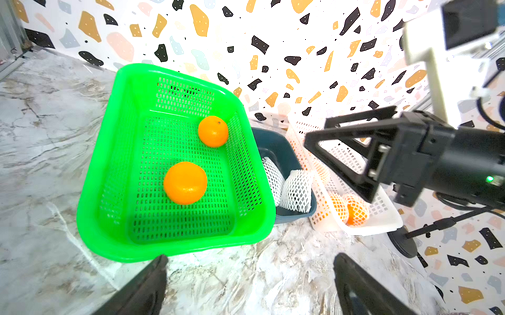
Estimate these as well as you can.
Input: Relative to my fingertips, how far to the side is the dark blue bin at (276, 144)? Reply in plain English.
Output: For the dark blue bin at (276, 144): 7.8 cm to the right.
